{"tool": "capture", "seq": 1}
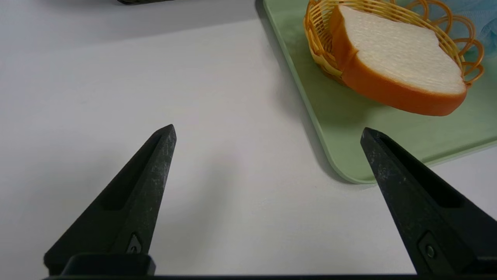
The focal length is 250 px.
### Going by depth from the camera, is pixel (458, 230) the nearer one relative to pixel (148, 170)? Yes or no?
Yes

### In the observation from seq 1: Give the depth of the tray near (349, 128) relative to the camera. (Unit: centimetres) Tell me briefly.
The camera is separated from the tray near (349, 128) by 25.9 cm.

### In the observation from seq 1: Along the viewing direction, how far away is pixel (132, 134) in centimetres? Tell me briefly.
In camera coordinates, pixel (132, 134) has a depth of 23.5 cm.

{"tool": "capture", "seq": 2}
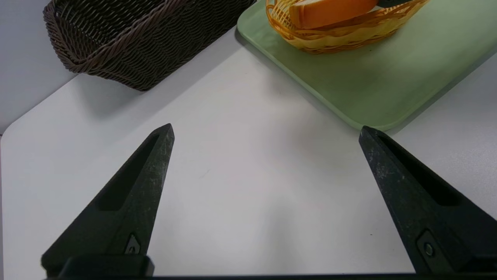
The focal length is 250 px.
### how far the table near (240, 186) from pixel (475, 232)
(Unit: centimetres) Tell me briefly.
The distance of the table near (240, 186) from pixel (475, 232) is about 20.5 cm.

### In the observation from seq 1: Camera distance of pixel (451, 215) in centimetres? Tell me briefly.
The estimated depth of pixel (451, 215) from the camera is 7.1 cm.

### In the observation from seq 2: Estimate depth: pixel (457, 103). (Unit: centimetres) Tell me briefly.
The camera is separated from pixel (457, 103) by 23.0 cm.

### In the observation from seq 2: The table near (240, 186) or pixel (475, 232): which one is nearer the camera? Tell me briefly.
Of the table near (240, 186) and pixel (475, 232), the lower depth value goes to pixel (475, 232).

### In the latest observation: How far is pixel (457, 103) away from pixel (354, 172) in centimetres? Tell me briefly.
Between pixel (457, 103) and pixel (354, 172), the distance is 11.6 cm.

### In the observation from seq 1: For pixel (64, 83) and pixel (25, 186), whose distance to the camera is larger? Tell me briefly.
Between pixel (64, 83) and pixel (25, 186), the object deeper in the scene is pixel (64, 83).

